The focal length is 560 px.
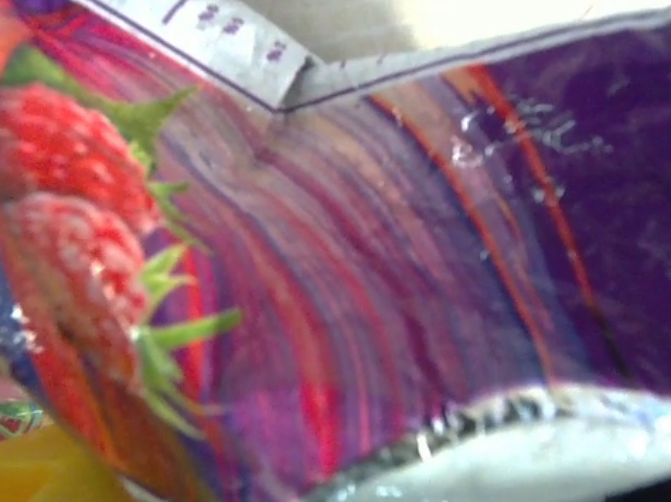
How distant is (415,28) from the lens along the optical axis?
6.1 cm

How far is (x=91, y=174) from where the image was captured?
3.9cm

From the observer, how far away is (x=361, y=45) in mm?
63

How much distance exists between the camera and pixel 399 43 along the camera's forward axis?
0.203ft

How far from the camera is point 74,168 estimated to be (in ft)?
0.126

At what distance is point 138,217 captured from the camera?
3.9cm

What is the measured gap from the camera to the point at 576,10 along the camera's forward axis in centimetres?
5.5

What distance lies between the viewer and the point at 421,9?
0.059 metres

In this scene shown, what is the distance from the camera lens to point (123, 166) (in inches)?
1.54
